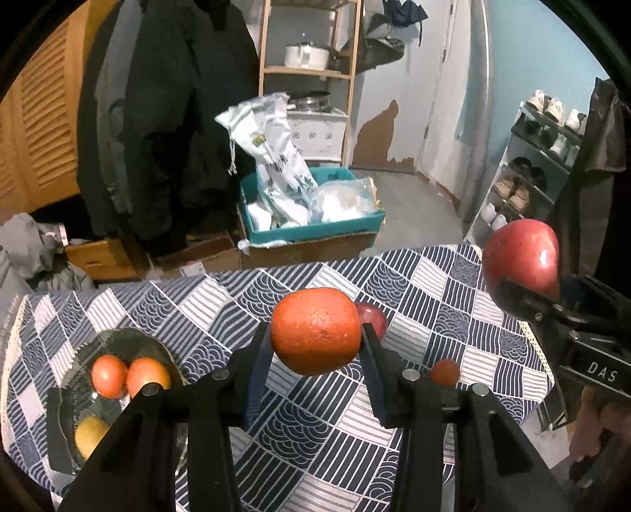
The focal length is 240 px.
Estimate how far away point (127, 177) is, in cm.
41.0
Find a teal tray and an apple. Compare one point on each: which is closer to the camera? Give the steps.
Teal tray: pixel (366, 225), depth ≈ 61.1 cm
Apple: pixel (371, 313), depth ≈ 31.8 cm
Compare the depths: 31.8 < 61.1
Closer: apple
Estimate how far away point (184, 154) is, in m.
0.50
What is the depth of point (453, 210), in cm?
148.0
